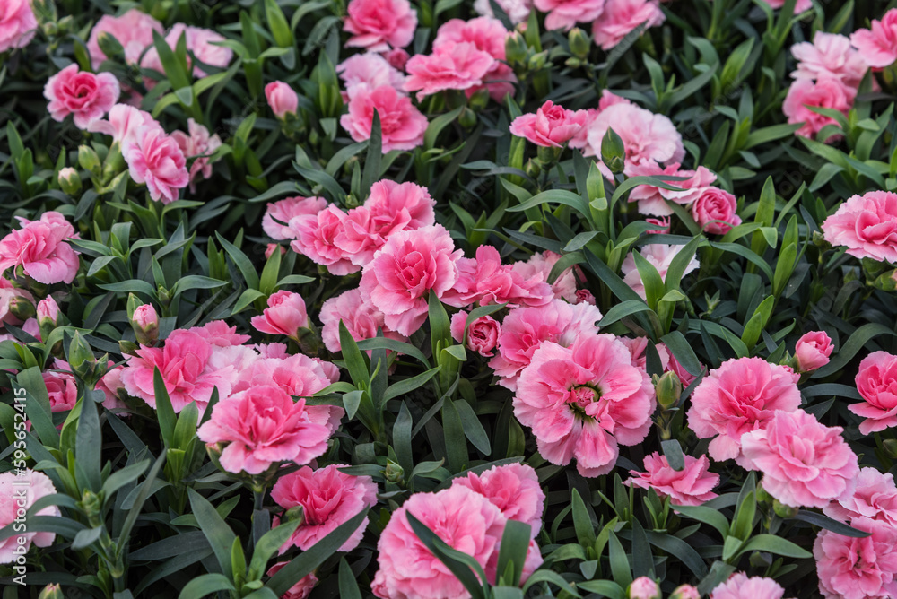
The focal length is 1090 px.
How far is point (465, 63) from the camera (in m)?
0.532
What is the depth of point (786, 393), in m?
0.402
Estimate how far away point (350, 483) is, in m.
0.402
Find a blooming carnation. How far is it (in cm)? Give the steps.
Position in the image: (584, 403)
Edge pixels: (526, 367), (643, 438)
Span in pixels = sqrt((643 - 526)**2 + (438 - 367)**2) = 137 px
Actual span ~ 5.1 cm
Depth = focal length * actual span / span in pixels = 1090 * 5.1 / 137 = 40.6 cm
